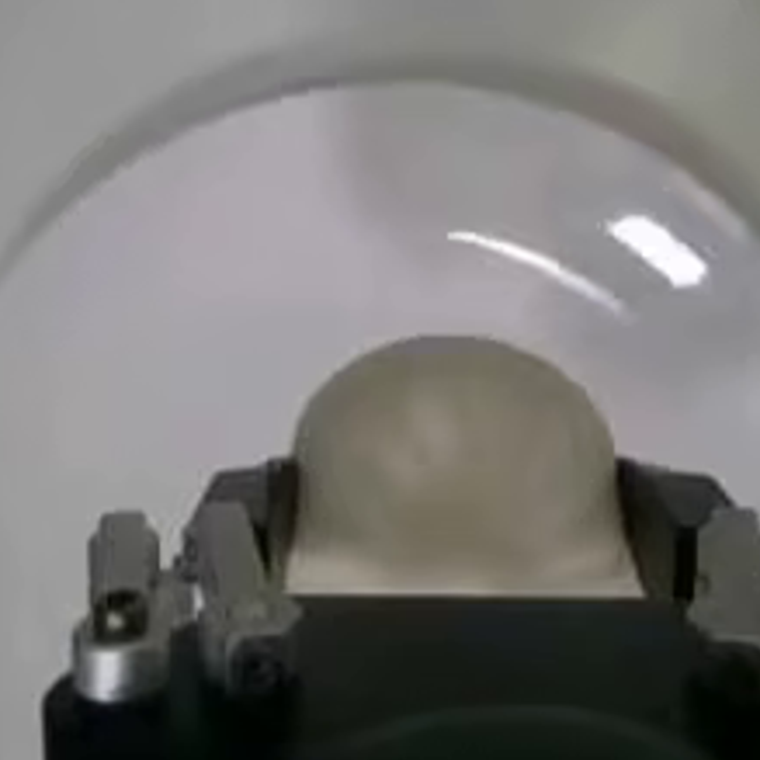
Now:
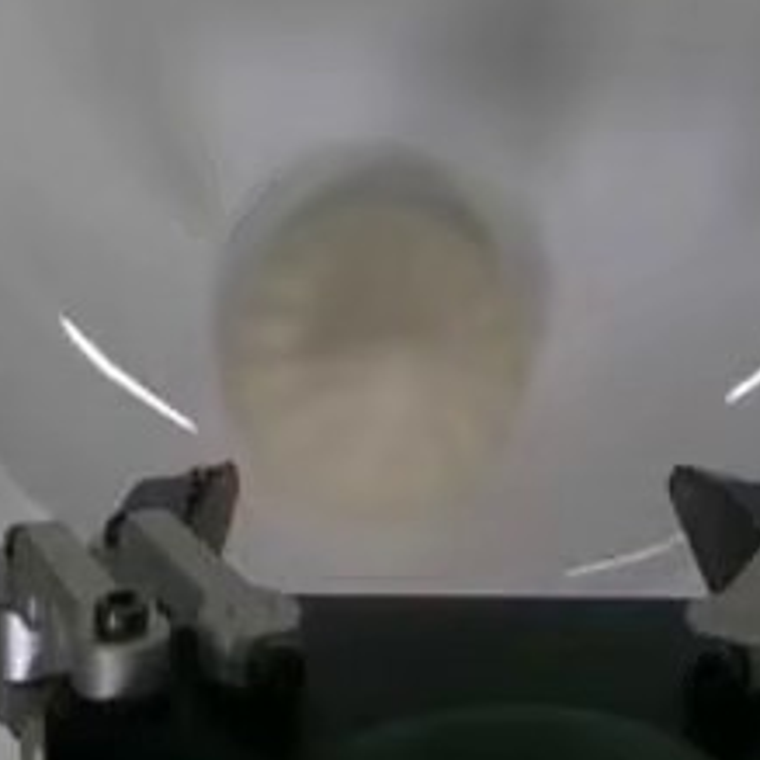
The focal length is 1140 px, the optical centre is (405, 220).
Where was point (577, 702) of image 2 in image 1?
on the gripper
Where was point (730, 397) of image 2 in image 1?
out of view
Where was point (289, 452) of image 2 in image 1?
out of view
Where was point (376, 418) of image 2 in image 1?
out of view
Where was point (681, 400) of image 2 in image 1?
out of view
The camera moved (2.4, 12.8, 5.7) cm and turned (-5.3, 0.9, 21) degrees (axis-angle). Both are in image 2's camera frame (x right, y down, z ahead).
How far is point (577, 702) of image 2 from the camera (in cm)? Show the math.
In image 1: it moves with the camera, so can't triangulate
Depth ≈ 14.5 cm
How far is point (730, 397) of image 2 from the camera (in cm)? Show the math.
In image 1: out of view, so can't triangulate
Depth ≈ 32.7 cm
